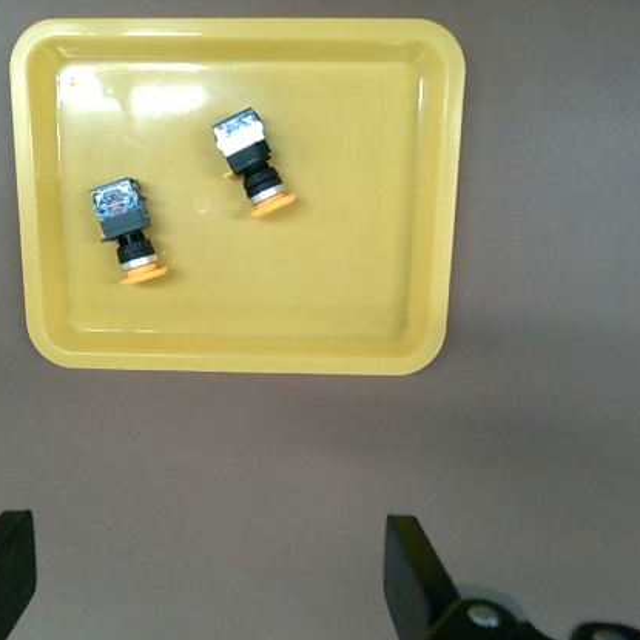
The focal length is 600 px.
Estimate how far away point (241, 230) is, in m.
0.483
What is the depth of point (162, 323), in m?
0.501
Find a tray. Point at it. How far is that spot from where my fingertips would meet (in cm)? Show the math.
Where the fingertips would meet: pixel (216, 528), depth ≈ 16.4 cm
Tray: pixel (375, 262), depth ≈ 48.4 cm
Forward = object depth - fingertip depth = 48.4 - 16.4 = 32.0 cm
Right of the fingertips ≈ 10.8 cm
Down from the fingertips ≈ -9.9 cm
Distance = sqrt(forward^2 + right^2 + down^2) = sqrt(32.0^2 + 10.8^2 + (-9.9)^2) = 35.2 cm
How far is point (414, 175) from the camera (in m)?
0.468
